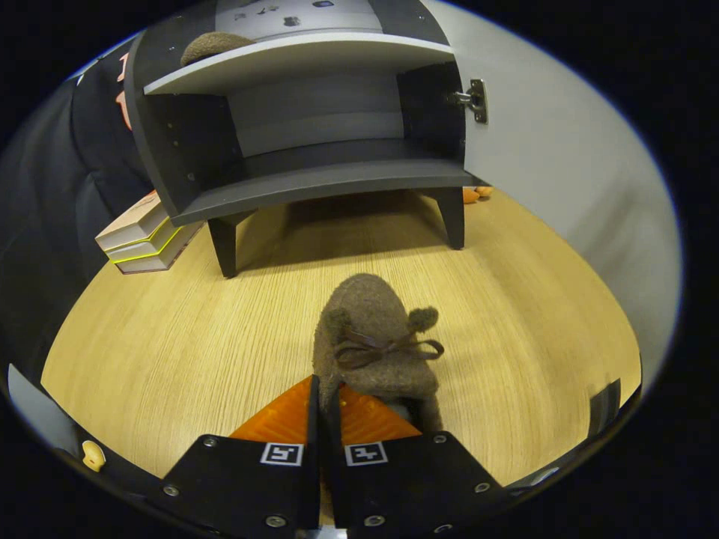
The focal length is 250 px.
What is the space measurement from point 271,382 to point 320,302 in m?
0.105

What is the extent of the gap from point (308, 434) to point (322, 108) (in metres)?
0.507

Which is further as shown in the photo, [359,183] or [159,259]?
[159,259]

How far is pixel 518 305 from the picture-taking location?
228mm

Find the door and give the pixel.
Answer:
[555,172]

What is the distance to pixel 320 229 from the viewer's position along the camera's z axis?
1.164 feet

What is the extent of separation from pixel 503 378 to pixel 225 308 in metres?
0.297

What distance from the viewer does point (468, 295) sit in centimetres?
24.4

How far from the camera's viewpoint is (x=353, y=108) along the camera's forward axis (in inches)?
14.51

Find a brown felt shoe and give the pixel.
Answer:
(375, 337)

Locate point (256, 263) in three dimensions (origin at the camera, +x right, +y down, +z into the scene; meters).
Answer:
(-0.136, -0.011, 0.306)

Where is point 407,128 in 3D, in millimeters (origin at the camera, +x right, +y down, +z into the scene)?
(106, -313, 398)

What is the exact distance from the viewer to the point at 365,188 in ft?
0.726

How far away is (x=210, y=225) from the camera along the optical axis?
0.237 meters

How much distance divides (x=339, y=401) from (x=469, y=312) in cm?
17.3

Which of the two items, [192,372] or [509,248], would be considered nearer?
[192,372]

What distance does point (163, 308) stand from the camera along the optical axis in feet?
0.812

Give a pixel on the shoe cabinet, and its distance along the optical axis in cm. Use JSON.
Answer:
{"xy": [315, 180], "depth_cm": 22.1}

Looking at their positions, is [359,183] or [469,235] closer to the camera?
[359,183]

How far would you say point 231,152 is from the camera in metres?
0.336

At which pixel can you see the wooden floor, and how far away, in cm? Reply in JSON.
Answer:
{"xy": [150, 337], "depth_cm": 21.0}
